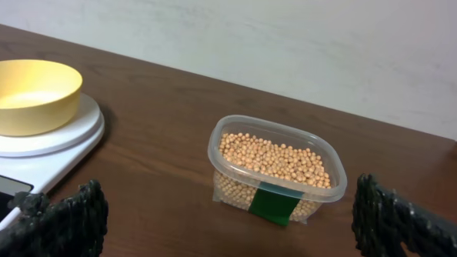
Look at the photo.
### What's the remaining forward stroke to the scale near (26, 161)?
About 0.151 m along the axis.

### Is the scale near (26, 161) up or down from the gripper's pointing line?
Move the gripper down.

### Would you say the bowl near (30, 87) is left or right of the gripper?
That's left.

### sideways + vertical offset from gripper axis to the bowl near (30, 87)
It's 0.259 m to the left and 0.028 m down in the gripper's frame.

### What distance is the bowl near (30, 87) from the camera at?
About 0.326 m.

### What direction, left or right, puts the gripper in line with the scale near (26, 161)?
Easy: left.

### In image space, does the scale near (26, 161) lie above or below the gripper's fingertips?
The scale near (26, 161) appears above the gripper's fingertips in the picture.

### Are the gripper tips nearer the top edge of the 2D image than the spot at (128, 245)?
Yes.

